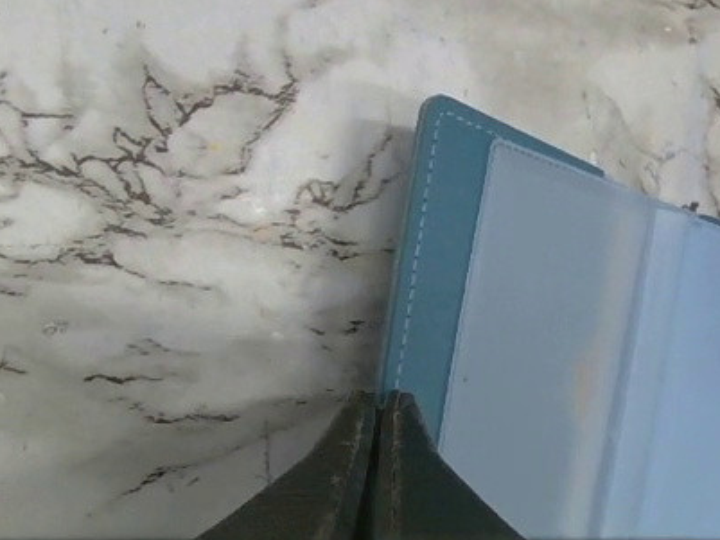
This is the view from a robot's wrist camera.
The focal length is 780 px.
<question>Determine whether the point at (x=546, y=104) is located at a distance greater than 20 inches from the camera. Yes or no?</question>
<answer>No</answer>
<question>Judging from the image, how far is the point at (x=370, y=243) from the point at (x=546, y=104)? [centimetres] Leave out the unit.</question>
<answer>6.0</answer>
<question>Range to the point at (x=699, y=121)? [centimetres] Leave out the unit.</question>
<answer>21.6</answer>
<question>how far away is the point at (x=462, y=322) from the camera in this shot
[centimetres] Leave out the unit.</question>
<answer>16.4</answer>
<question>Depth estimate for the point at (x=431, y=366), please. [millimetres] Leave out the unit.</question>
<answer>161</answer>
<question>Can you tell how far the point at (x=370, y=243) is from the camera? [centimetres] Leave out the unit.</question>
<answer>17.1</answer>
